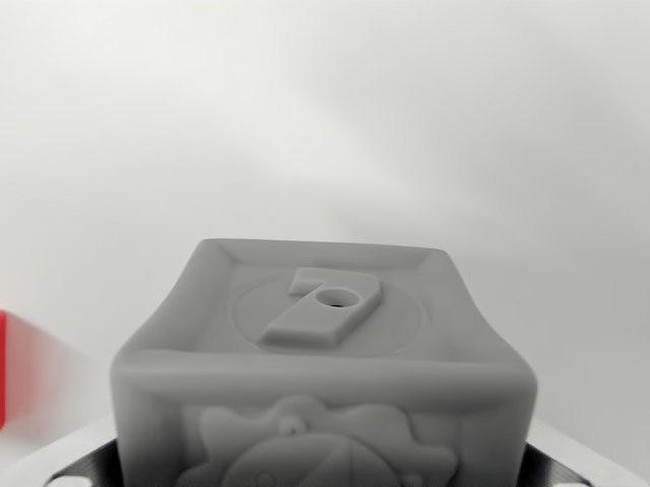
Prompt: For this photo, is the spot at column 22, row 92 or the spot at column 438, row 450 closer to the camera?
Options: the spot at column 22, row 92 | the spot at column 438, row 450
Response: the spot at column 438, row 450

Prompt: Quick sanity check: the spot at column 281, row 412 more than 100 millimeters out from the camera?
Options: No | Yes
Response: No

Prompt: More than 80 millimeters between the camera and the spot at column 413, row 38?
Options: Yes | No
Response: Yes

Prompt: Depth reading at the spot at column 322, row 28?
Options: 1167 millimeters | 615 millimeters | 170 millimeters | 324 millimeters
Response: 170 millimeters

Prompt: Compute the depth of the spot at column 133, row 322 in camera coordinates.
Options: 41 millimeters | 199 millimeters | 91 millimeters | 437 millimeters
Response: 199 millimeters

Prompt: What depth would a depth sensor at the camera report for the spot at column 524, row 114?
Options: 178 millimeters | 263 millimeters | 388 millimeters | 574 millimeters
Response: 178 millimeters

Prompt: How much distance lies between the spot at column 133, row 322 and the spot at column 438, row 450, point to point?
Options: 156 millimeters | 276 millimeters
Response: 156 millimeters

